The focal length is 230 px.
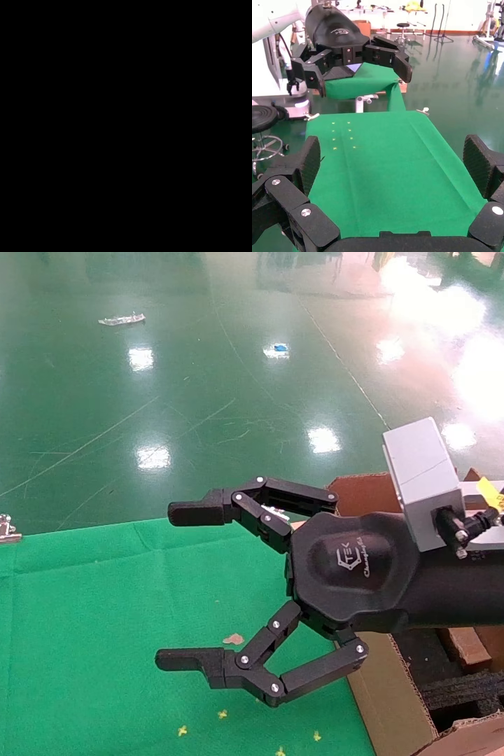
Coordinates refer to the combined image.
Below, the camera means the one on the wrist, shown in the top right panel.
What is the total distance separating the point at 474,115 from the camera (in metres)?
2.205

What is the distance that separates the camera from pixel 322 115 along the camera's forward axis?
1.059 m

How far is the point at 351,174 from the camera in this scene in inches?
29.37

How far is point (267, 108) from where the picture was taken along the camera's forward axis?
1.437m

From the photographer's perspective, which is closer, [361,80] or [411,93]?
[361,80]

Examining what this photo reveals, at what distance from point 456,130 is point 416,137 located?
1202 mm

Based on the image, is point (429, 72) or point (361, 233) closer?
point (361, 233)

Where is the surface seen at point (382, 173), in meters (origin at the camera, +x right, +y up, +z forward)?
(0.015, -0.157, 0.755)

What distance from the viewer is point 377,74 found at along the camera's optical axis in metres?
1.556

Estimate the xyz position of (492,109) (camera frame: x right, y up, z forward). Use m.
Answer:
(1.158, 0.162, 2.304)

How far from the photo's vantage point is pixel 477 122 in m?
2.113

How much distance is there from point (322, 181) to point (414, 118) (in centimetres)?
52.4

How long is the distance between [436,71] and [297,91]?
2.000 meters

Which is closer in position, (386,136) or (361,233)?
(361,233)

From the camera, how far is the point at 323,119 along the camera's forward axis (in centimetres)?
102.8

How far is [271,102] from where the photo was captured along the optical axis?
1.945 m

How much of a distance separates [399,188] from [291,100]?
1.573 meters
